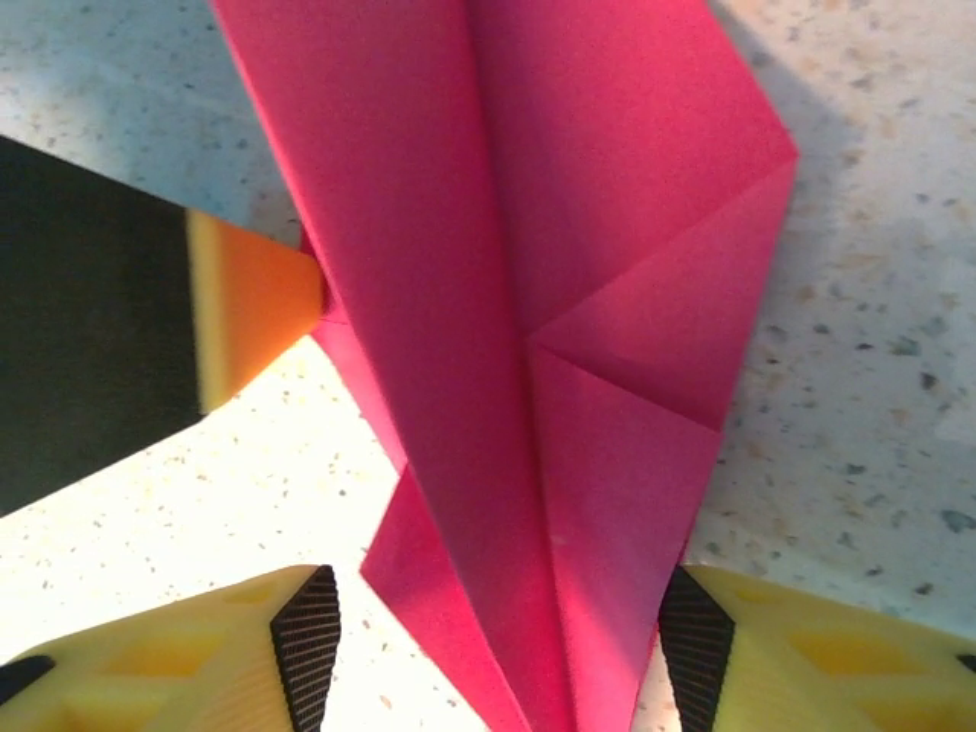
Estimate the straight-line distance from the gripper tips to the paper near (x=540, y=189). Measure in m. A rough figure will do.
0.07

